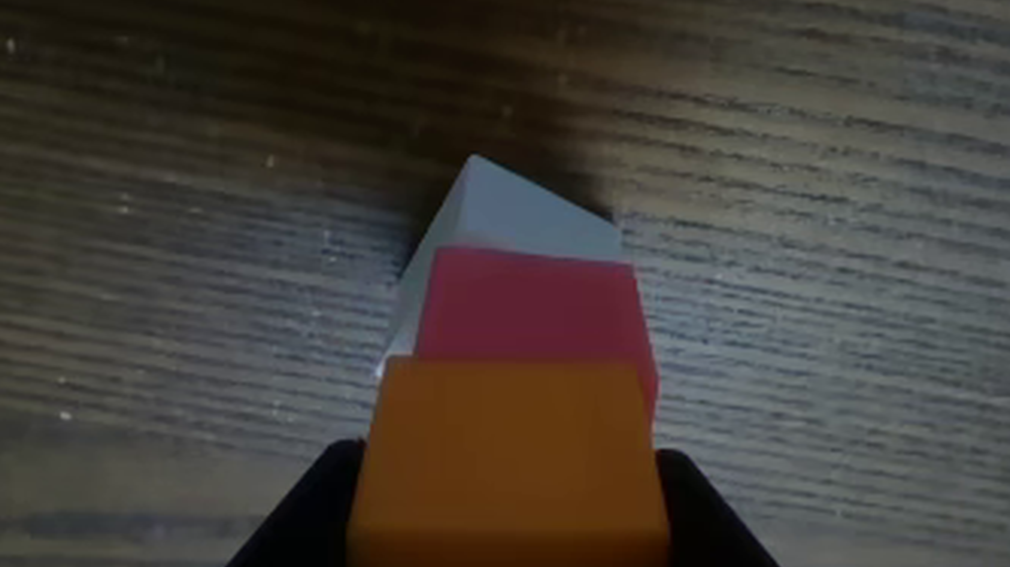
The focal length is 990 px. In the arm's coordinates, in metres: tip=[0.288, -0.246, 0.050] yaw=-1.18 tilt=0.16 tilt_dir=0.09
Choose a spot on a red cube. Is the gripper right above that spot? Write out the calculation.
Red cube: pixel (526, 328)
Spot straight below the gripper: (496, 511)
Error right in the picture ~ 0.004 m
Error up in the picture ~ 0.009 m
Picture right, in the arm's axes = (cos(yaw), sin(yaw)) = (cos(-1.18), sin(-1.18)) = (0.381, -0.925)
Picture up, in the arm's axes = (-sin(yaw), cos(yaw)) = (0.925, 0.381)
Move = error right * picture right + error up * picture up = 0.004 * (0.381, -0.925) + 0.009 * (0.925, 0.381) = (0.010, 0.000) m
Target = tip + move = (0.288, -0.246) + (0.010, 0.000) = (0.298, -0.246) m
Distance to move = sqrt(0.010**2 + 0.000**2) = 0.010 m
Lined up (within 0.02 m)? 0.010 < 0.02, so yes
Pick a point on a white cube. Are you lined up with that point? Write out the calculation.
White cube: pixel (523, 216)
Spot straight below the gripper: (496, 511)
Error right in the picture ~ 0.004 m
Error up in the picture ~ 0.011 m
Picture right, in the arm's axes = (cos(yaw), sin(yaw)) = (cos(-1.18), sin(-1.18)) = (0.381, -0.925)
Picture up, in the arm's axes = (-sin(yaw), cos(yaw)) = (0.925, 0.381)
Move = error right * picture right + error up * picture up = 0.004 * (0.381, -0.925) + 0.011 * (0.925, 0.381) = (0.012, 0.000) m
Target = tip + move = (0.288, -0.246) + (0.012, 0.000) = (0.300, -0.246) m
Distance to move = sqrt(0.012**2 + 0.000**2) = 0.012 m
Lined up (within 0.02 m)? 0.012 < 0.02, so yes
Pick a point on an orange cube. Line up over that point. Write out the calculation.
Orange cube: pixel (508, 465)
Spot straight below the gripper: (496, 511)
Error right in the picture ~ 0.001 m
Error up in the picture ~ 0.011 m
Picture right, in the arm's axes = (cos(yaw), sin(yaw)) = (cos(-1.18), sin(-1.18)) = (0.381, -0.925)
Picture up, in the arm's axes = (-sin(yaw), cos(yaw)) = (0.925, 0.381)
Move = error right * picture right + error up * picture up = 0.001 * (0.381, -0.925) + 0.011 * (0.925, 0.381) = (0.011, 0.003) m
Target = tip + move = (0.288, -0.246) + (0.011, 0.003) = (0.299, -0.243) m
Distance to move = sqrt(0.011**2 + 0.003**2) = 0.011 m
Already lined up (within 0.02 m)? 0.011 < 0.02, so yes
